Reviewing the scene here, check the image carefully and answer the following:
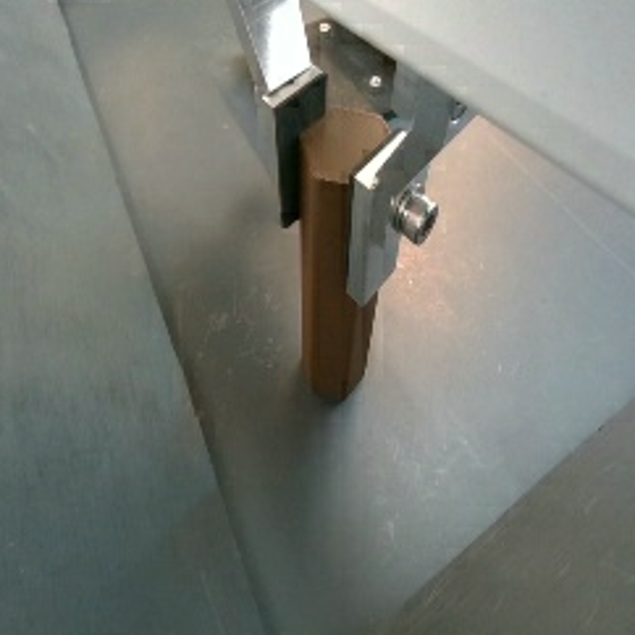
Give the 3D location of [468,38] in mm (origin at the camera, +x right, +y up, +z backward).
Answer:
(25, 35, -69)

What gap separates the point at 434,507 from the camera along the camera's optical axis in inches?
6.99

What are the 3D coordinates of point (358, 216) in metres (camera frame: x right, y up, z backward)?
(0.012, 0.022, -0.120)

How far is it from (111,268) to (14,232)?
41 mm

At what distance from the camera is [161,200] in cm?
26.6

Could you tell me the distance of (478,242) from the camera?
0.251 metres

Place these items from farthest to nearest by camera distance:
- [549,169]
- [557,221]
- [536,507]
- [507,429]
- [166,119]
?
[166,119] > [549,169] > [557,221] > [507,429] > [536,507]

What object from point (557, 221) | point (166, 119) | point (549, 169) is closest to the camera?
point (557, 221)

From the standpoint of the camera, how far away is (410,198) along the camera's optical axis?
0.115 metres

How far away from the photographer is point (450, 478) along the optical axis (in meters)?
0.184

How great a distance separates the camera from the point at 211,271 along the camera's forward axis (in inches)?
9.37

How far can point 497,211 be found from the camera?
0.264m

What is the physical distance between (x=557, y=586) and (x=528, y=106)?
12.0 centimetres

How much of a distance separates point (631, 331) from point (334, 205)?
191 millimetres

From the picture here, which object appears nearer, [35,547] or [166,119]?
[35,547]

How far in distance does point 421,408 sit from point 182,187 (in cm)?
18.6

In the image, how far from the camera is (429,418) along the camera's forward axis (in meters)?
0.197

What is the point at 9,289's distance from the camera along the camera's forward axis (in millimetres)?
155

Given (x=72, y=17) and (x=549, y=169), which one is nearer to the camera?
(x=549, y=169)

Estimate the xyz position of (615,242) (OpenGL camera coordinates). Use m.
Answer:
(0.184, 0.035, -0.252)

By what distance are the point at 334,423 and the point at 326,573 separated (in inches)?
1.97

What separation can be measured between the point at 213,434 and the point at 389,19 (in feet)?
0.508

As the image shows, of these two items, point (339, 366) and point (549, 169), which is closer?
point (339, 366)
